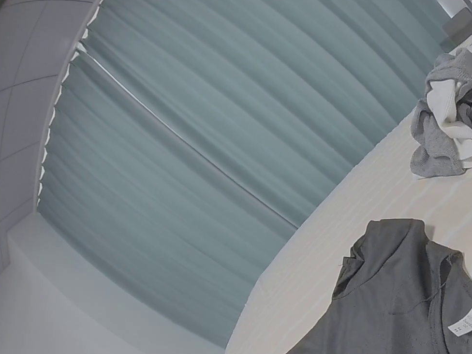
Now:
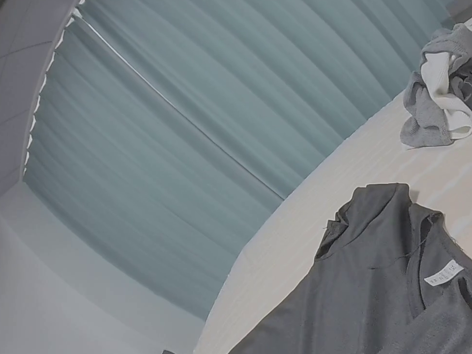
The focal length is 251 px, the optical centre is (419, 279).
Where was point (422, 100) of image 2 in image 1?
[431, 130]
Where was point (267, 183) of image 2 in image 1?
[279, 212]
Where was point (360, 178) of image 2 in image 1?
[373, 209]
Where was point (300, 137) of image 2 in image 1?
[310, 165]
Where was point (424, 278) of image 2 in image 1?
[447, 326]
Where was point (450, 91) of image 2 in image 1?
[458, 119]
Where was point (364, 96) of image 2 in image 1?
[370, 122]
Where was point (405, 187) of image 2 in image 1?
[420, 223]
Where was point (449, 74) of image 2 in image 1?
[456, 101]
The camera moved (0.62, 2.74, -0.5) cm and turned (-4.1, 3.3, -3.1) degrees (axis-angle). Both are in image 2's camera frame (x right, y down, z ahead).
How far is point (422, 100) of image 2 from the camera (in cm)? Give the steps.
Same point in image 1: (431, 130)
Lens distortion: too large to triangulate
Depth by eye ≈ 37.9 cm
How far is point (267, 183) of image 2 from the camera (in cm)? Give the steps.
Same point in image 1: (279, 212)
Lens distortion: too large to triangulate
Depth by eye ≈ 151.2 cm
